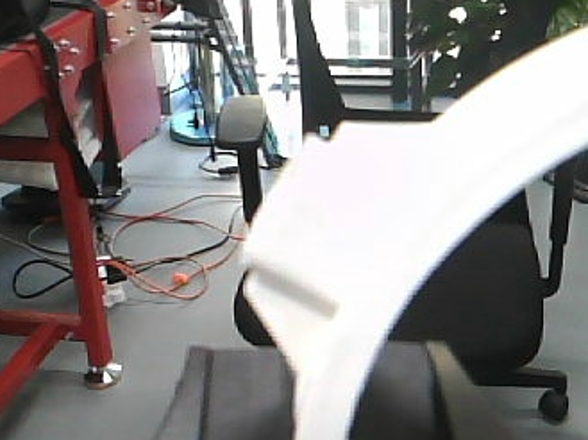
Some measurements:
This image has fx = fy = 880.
Measure the straight-line distance from pixel x=177, y=417 to pixel x=222, y=220. In m, please. Return JSON.
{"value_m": 2.44}
How far is pixel x=433, y=308 from me, looking through this camera (m)? Return JSON.
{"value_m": 1.37}
Tell me how far into the scene pixel x=61, y=397 sits, measured from the camera. In m, please. Return JSON.
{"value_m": 1.88}
Does pixel x=222, y=220 appear deeper in the image than pixel x=177, y=417? Return JSON.
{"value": true}
